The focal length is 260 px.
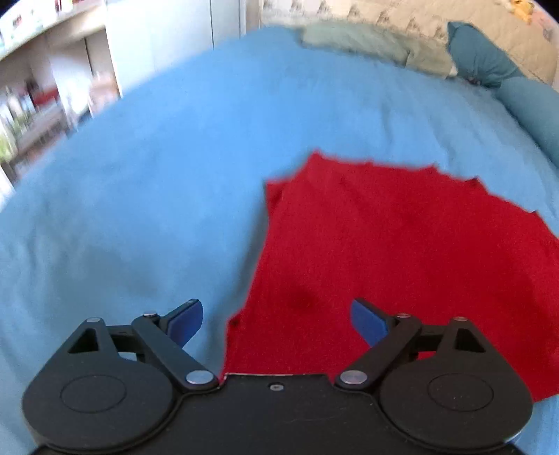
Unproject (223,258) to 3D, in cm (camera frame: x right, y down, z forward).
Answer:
(-4.3, 1.2, 20.7)

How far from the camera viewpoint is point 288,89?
0.45 meters

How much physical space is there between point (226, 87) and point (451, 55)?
1098mm

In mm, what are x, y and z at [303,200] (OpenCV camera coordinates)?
(25, -41, 249)

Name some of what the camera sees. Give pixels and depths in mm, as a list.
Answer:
- blue bed (157,175): 273 mm
- blue bedsheet (175,158): 295 mm
- red garment (402,252): 214 mm

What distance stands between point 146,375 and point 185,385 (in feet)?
0.04

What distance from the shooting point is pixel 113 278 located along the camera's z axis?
19.0 centimetres

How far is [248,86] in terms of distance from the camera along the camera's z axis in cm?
45.0

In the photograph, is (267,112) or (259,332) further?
(267,112)

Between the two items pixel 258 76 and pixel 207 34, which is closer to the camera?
pixel 258 76

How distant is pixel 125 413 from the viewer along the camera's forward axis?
4.2cm

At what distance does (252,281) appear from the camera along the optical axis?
0.20 metres

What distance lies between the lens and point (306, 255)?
0.21 meters

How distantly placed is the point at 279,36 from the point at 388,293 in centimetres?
107.7

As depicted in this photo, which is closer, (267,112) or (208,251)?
(208,251)

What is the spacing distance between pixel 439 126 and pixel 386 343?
0.50 meters

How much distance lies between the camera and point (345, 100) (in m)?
0.43

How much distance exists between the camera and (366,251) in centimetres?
21.4
